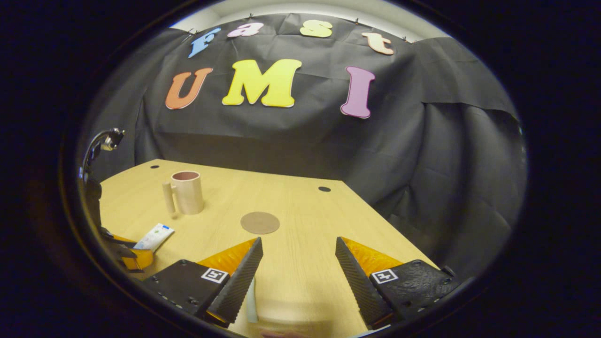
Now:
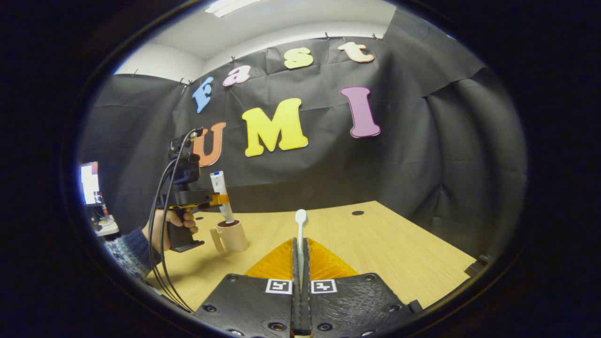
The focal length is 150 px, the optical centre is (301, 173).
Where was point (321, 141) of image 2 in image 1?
[308, 107]
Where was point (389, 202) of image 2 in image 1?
[355, 186]
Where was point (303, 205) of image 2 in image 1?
[268, 168]
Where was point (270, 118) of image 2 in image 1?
[262, 72]
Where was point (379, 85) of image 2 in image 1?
[386, 76]
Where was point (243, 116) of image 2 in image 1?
[234, 65]
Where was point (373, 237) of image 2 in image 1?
[338, 217]
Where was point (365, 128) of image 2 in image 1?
[357, 108]
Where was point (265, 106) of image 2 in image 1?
[261, 60]
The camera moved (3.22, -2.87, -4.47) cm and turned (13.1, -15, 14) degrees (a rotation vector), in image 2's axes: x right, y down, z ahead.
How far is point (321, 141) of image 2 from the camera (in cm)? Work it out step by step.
In image 1: (308, 107)
Lens distortion: too large to triangulate
Estimated depth ≈ 70.0 cm
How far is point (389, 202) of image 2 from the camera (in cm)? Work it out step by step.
In image 1: (355, 186)
Lens distortion: too large to triangulate
Estimated depth ≈ 65.4 cm
